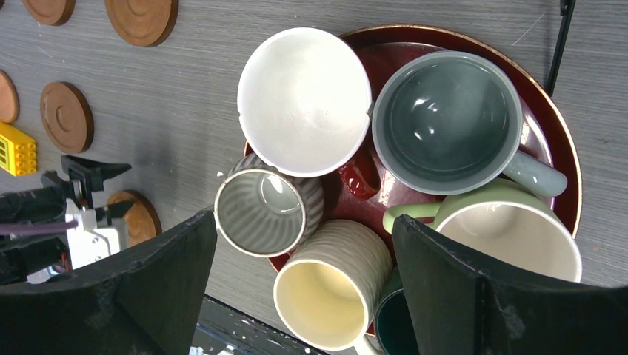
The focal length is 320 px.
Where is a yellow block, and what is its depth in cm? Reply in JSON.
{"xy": [18, 146], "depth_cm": 52.6}
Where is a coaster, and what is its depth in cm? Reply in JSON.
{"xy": [64, 107], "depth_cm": 48.2}
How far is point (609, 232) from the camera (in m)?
0.255
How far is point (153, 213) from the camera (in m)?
0.465
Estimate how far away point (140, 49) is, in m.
0.402
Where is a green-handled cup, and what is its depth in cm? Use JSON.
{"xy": [495, 218], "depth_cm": 28.0}
